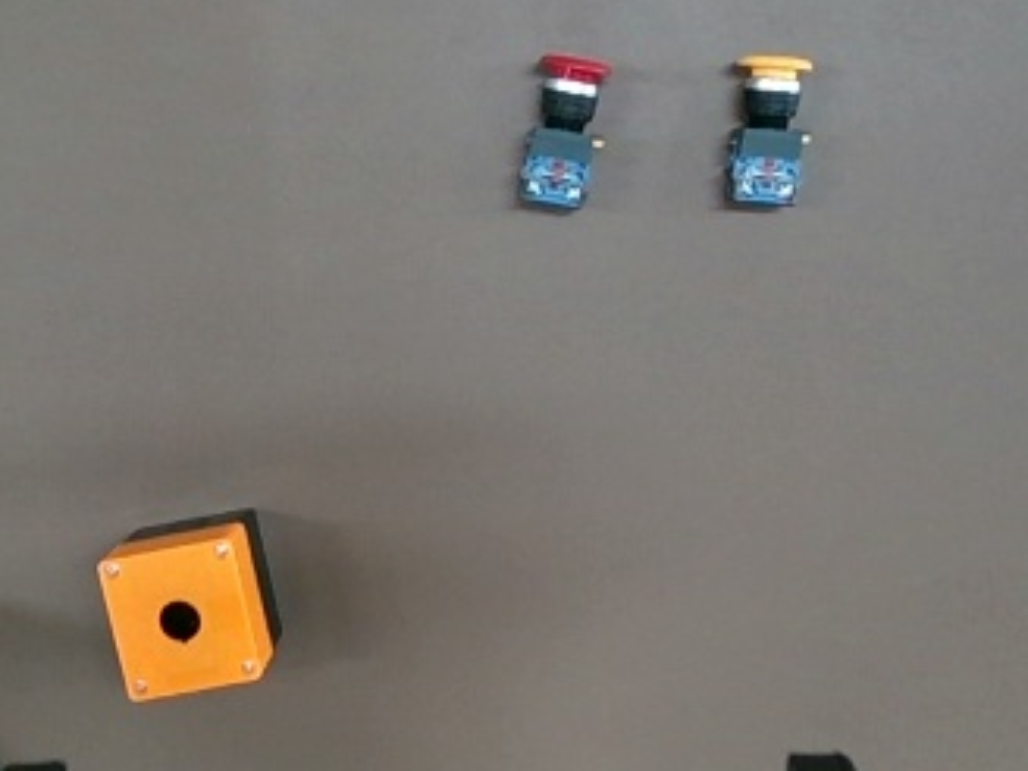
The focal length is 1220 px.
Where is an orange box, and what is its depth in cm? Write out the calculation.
Location: (192, 606)
Edges: (172, 525), (210, 687)
Size in pixels = sqrt((210 - 172)**2 + (687 - 525)**2) = 166 px
Real size ~ 8.7 cm
Distance from the camera = focal length * real size / size in pixels = 1220 * 8.7 / 166 = 63.9 cm
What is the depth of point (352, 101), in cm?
65.7
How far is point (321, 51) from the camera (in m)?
0.654
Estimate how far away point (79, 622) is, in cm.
69.2
